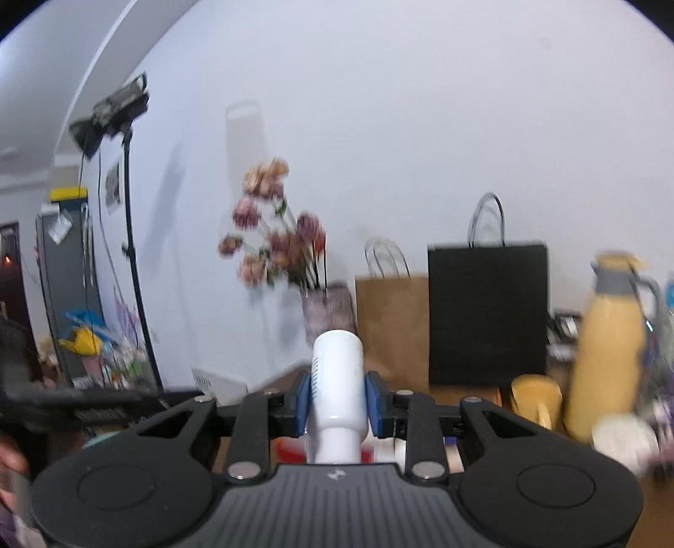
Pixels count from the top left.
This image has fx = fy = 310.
**Question:** Which of these is closer to the viewer: the surface at (304,112) or the surface at (171,128)? Answer in a sentence.
**Answer:** Looking at the surface at (304,112) and the surface at (171,128), what sits nearer the lens is the surface at (304,112).

**Question:** Quick one: the surface at (276,110) nearer the lens than the surface at (569,285)? (Y/N)
**Answer:** N

**Question:** Of the surface at (210,478) and the surface at (368,215), which has the smaller depth? Answer in a sentence.
**Answer:** In this photo, of the surface at (210,478) and the surface at (368,215), the one closer to the camera is the surface at (210,478).

**Question:** Depth of the surface at (255,76) from the viewer? (in cm) Answer in a sentence.
**Answer:** Relative to the camera, the surface at (255,76) sits at a depth of 85.1 cm.

